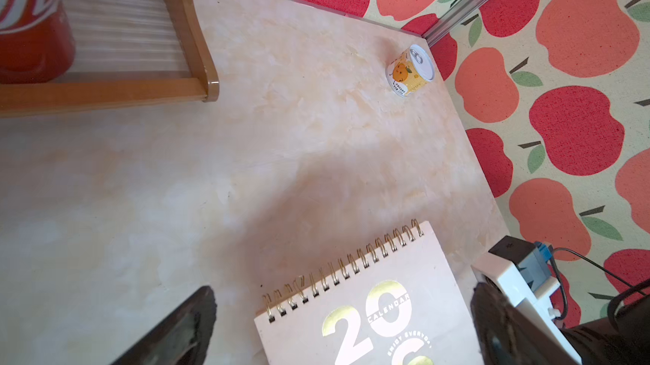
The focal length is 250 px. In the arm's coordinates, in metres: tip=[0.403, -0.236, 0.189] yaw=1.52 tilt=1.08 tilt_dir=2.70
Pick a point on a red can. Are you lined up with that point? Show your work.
Red can: at (47, 51)
Going straight down, the gripper lands at: (222, 295)
Error right in the image ≈ -0.154 m
Error up in the image ≈ 0.137 m
Image right, in the arm's axes = (cos(yaw), sin(yaw)) = (cos(1.52), sin(1.52)) = (0.051, 0.999)
Image up, in the arm's axes = (-sin(yaw), cos(yaw)) = (-0.999, 0.051)
Move = error right × image right + error up × image up = -0.154 × (0.051, 0.999) + 0.137 × (-0.999, 0.051) = (-0.145, -0.147) m
Goal = tip + move = (0.403, -0.236) + (-0.145, -0.147) = (0.258, -0.383) m
Length of the move = √((-0.145)² + (-0.147)²) = 0.206 m
Lined up (within 0.02 m)? 0.206 ≥ 0.02, so no
